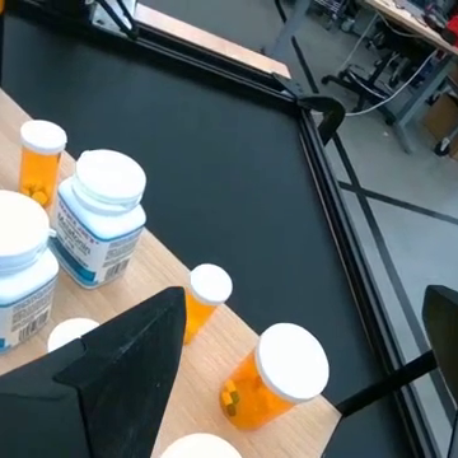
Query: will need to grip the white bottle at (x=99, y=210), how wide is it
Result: approx. 5.3 centimeters
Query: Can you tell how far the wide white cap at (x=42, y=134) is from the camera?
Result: approx. 26.1 centimeters
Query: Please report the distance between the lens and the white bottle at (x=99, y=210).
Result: approx. 23.3 centimeters
